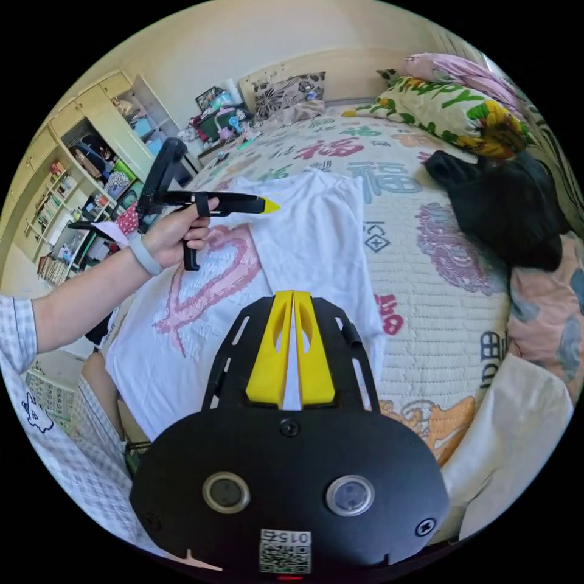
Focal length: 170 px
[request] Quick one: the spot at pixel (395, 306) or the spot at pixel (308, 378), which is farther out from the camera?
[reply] The spot at pixel (395, 306)
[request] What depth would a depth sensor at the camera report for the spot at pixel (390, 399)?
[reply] 128 mm
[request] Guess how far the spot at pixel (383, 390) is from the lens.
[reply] 134 mm
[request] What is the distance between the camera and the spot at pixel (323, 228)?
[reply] 242 mm
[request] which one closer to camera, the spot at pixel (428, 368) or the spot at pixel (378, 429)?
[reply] The spot at pixel (378, 429)
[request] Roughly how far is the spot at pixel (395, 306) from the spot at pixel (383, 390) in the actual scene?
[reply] 86 mm
